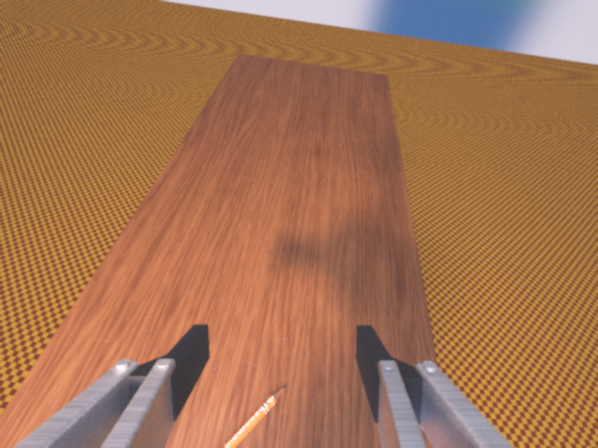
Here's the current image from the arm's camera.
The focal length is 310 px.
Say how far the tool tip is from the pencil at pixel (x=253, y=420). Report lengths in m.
0.257 m.
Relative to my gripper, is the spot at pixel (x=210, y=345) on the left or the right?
Left.
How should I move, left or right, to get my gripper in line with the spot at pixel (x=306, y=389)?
Right.
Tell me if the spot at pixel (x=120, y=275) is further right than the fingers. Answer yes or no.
No.
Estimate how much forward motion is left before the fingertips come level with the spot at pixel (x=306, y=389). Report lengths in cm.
20.4 cm.
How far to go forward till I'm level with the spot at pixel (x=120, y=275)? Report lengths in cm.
29.5 cm.
